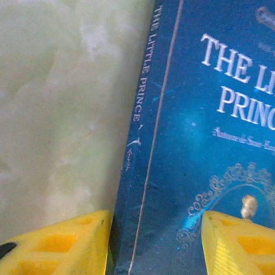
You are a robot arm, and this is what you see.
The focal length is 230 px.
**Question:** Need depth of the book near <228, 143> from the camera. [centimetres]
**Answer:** Estimated at 11.1 cm.

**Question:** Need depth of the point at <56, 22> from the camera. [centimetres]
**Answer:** Estimated at 8.8 cm.

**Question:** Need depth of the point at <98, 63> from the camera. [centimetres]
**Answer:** Estimated at 9.6 cm.

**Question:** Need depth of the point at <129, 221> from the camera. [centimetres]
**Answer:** Estimated at 9.3 cm.

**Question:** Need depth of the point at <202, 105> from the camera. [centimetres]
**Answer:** Estimated at 10.3 cm.

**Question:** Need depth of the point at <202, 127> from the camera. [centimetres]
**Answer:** Estimated at 10.4 cm.

